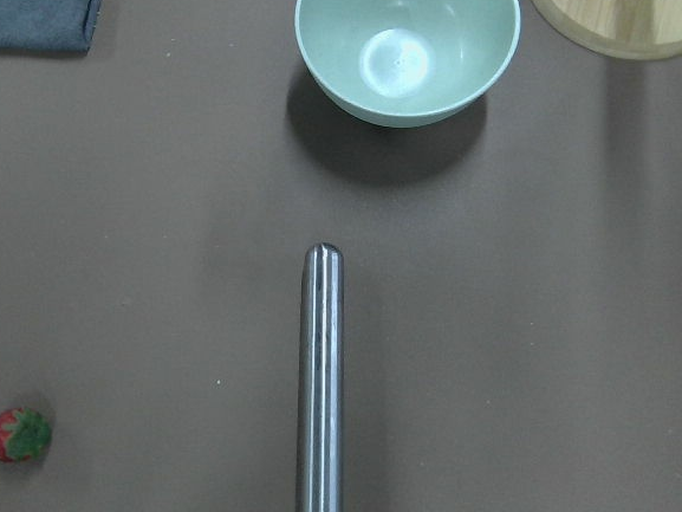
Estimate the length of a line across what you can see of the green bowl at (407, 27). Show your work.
Physical size ≈ 13.0 cm
Edge pixels: (297, 36), (518, 36)
Apparent size = 518 - 297 = 221 px
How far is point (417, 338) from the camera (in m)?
0.335
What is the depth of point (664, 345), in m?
0.323
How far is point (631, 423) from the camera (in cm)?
31.4
